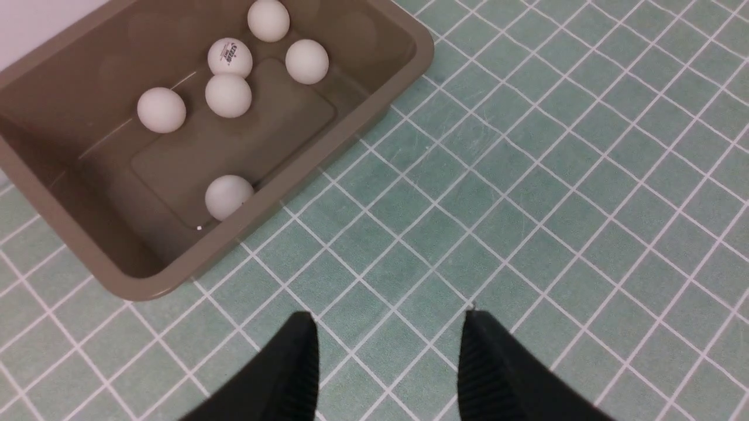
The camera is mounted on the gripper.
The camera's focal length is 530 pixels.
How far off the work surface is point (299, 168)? It's 3.8 inches up.
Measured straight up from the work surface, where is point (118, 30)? It's 3.3 inches up.
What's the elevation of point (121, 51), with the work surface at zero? Its height is 2.7 inches.
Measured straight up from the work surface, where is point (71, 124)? It's 1.5 inches up.
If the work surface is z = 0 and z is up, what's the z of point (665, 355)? Its height is 0.0 inches.
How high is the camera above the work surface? It's 16.3 inches up.
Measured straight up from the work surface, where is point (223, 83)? It's 1.7 inches up.
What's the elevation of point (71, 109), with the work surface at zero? It's 1.9 inches up.
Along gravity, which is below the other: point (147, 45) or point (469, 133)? It's point (469, 133).
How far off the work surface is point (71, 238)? Its height is 3.5 inches.
